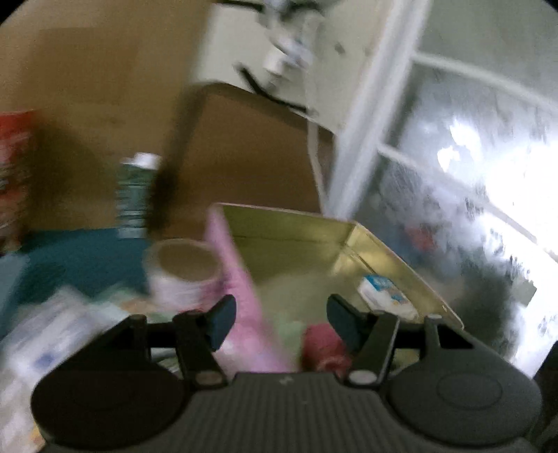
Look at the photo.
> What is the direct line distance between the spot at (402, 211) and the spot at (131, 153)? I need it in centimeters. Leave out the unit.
54.1
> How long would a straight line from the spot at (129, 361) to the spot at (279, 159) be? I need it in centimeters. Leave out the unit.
45.3
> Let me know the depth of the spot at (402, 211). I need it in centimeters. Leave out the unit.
53.5
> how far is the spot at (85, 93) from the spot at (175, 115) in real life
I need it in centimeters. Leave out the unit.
15.3
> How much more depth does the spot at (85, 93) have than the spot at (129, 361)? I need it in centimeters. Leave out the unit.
17.5
